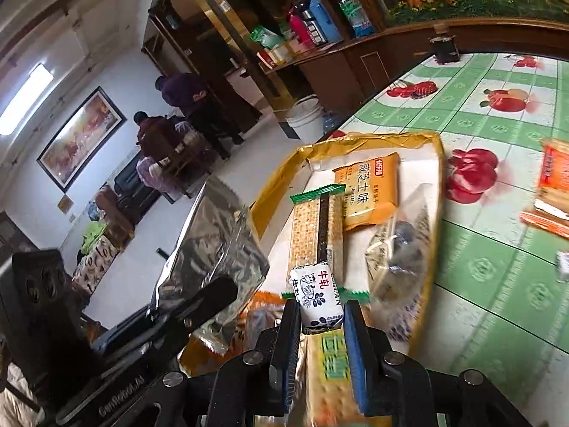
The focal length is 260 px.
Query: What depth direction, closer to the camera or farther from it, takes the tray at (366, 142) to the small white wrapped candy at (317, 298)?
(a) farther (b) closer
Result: (b)
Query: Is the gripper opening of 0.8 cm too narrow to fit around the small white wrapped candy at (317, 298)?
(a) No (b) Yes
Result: (b)
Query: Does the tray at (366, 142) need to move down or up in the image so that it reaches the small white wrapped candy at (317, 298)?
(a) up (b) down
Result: (b)
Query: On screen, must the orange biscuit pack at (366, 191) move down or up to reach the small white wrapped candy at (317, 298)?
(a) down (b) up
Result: (a)
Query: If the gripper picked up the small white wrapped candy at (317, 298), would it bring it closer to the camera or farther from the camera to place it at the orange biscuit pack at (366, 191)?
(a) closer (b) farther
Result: (b)
